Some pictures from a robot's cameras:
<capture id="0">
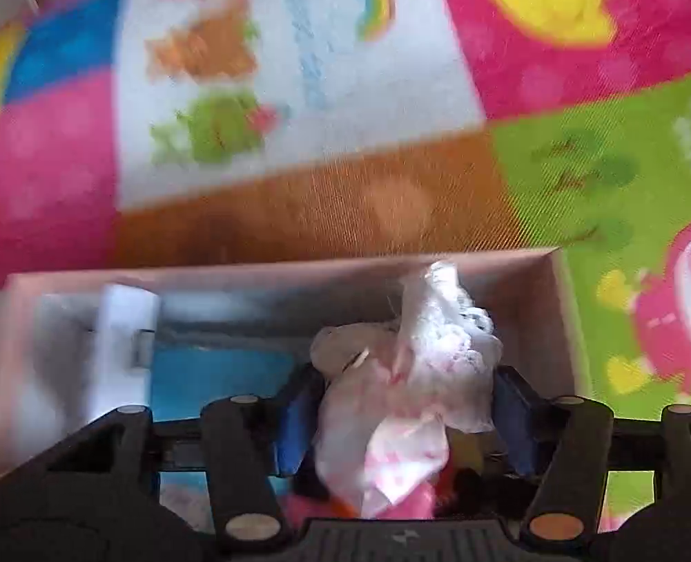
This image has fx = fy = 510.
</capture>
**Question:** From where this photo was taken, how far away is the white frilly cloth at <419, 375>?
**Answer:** Around 0.123 m.

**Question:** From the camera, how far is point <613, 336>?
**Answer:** It's about 0.197 m away.

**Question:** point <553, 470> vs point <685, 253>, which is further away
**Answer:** My answer is point <685, 253>.

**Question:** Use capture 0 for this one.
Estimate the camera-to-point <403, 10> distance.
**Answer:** 0.257 m.

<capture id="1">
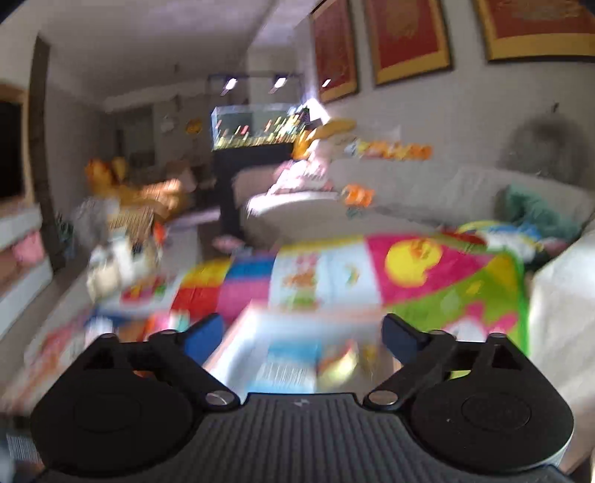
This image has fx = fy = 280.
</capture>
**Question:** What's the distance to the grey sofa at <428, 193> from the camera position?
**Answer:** Somewhere near 1.148 m.

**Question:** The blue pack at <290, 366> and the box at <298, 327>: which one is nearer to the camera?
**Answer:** The blue pack is closer to the camera.

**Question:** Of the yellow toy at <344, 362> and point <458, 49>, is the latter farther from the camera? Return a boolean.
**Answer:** True

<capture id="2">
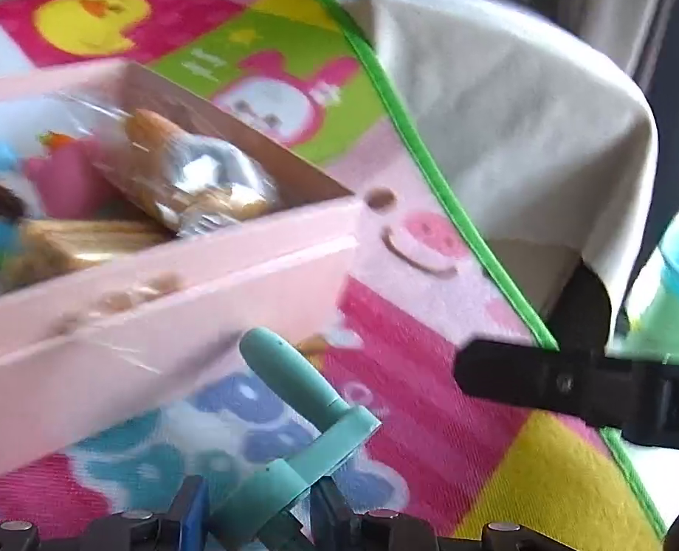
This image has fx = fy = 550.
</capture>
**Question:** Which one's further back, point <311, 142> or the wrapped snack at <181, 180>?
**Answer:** Point <311, 142> is farther.

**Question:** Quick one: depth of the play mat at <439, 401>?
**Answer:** Approximately 0.226 m.

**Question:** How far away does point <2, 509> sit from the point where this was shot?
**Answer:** It's roughly 0.134 m from the lens.

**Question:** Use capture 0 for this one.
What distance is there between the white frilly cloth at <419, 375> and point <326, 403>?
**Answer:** About 0.024 m.

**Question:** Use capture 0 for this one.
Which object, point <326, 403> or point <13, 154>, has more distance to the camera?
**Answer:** I'd go with point <13, 154>.

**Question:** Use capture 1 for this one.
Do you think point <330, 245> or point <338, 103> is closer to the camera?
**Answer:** Point <330, 245> is nearer.

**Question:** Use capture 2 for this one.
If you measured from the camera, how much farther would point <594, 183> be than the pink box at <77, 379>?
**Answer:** Close to 0.273 m.

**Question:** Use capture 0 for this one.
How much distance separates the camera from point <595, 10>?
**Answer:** Maybe 0.239 m.

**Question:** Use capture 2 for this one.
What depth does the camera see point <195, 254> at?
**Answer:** 0.158 m from the camera.

